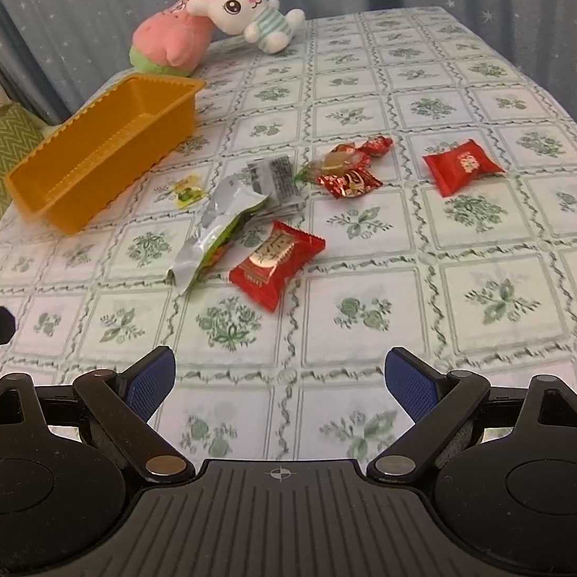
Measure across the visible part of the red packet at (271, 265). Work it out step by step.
Real size ≈ 6.3 cm
Endpoints: (248, 295), (300, 230)
Apparent size = √((300 - 248)² + (295 - 230)²) = 83 px
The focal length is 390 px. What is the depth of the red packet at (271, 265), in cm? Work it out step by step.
Depth = focal length · real size / apparent size = 390 · 6.3 / 83 = 29.6 cm
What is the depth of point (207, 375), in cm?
26.6
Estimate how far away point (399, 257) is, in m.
0.289
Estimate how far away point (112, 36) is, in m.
0.991
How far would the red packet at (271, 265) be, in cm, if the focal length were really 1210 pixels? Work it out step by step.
Depth = focal length · real size / apparent size = 1210 · 6.3 / 83 = 91.8 cm
